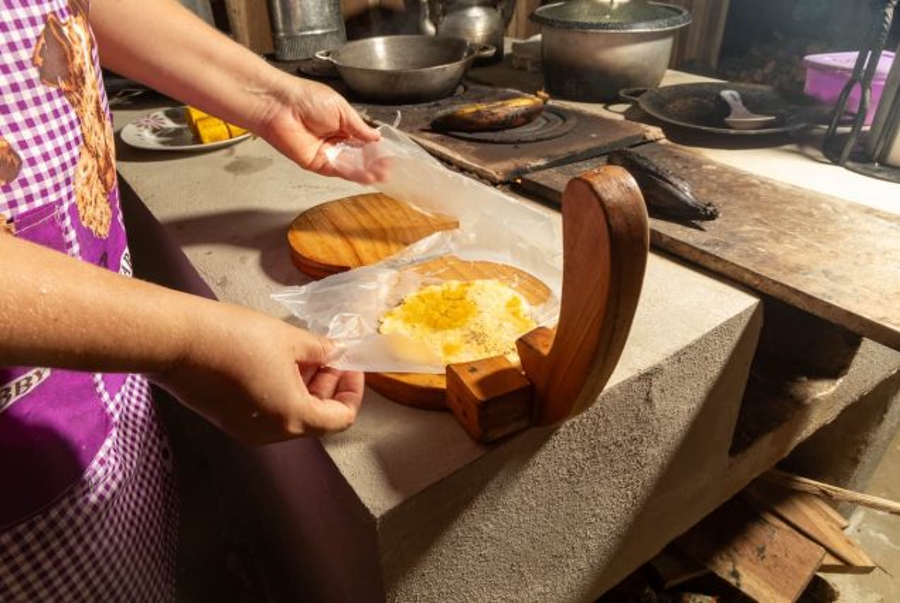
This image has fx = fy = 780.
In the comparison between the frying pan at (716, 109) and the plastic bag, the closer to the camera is the plastic bag.
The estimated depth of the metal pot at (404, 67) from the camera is 58 inches.
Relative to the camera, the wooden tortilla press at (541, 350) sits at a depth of 27 inches.
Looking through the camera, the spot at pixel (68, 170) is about 30 inches away.
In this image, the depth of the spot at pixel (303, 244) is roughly 36 inches.
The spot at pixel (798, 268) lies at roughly 35 inches from the camera.
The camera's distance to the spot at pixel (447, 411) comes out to 29 inches.
